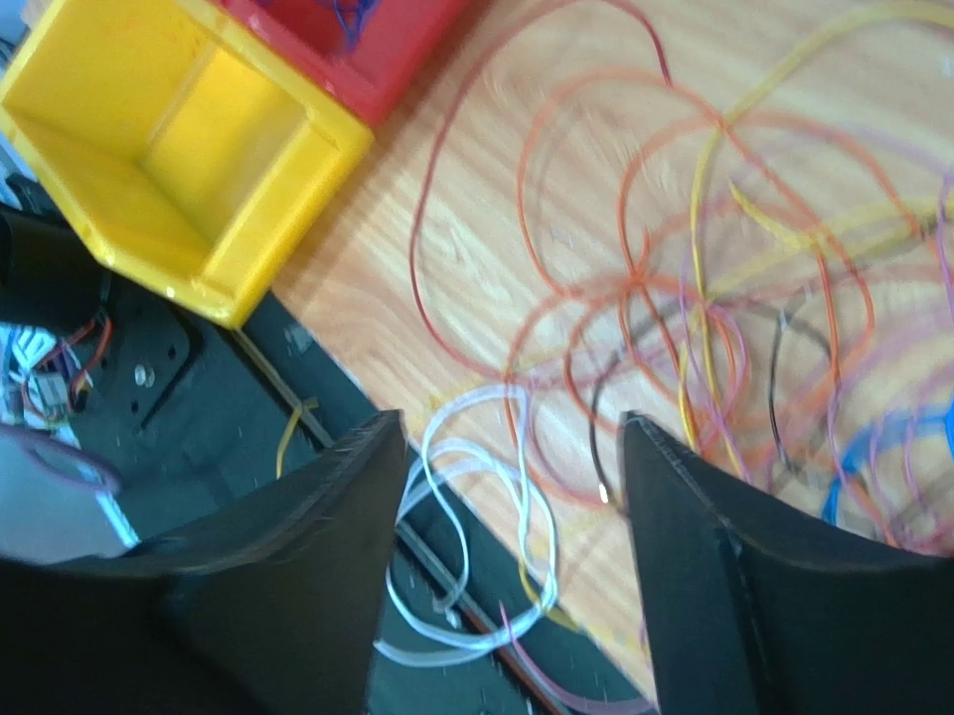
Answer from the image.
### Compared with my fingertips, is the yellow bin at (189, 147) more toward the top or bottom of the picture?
The yellow bin at (189, 147) is nearer the top of the picture than the fingertips.

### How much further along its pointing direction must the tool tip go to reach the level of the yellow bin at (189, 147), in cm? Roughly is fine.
Looks like 26 cm.

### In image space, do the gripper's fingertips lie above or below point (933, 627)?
The gripper's fingertips appear above point (933, 627) in the frame.

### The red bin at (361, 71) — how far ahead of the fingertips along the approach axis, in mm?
Around 199 mm to go.

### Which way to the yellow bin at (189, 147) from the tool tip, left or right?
My answer: left.

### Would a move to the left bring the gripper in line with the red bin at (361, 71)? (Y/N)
Y

